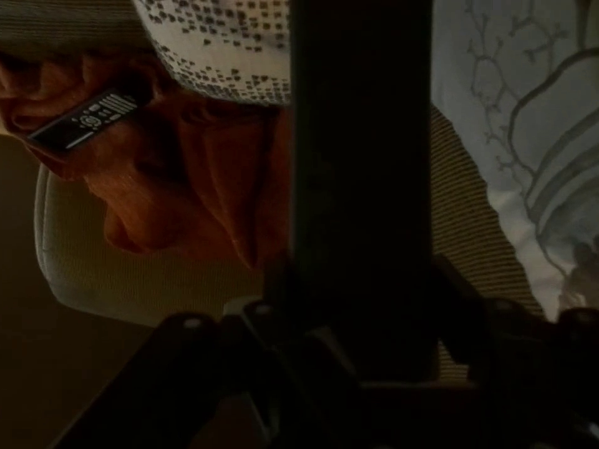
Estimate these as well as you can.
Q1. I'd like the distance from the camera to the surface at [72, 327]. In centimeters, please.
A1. approx. 143.7cm

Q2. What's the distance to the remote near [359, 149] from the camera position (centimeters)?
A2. approx. 14.1cm

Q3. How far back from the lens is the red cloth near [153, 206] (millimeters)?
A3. approx. 646mm

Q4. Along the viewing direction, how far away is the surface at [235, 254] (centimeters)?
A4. approx. 77.3cm

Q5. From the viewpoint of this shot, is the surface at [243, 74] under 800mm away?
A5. yep

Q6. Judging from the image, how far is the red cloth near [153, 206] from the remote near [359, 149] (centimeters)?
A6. approx. 55.4cm

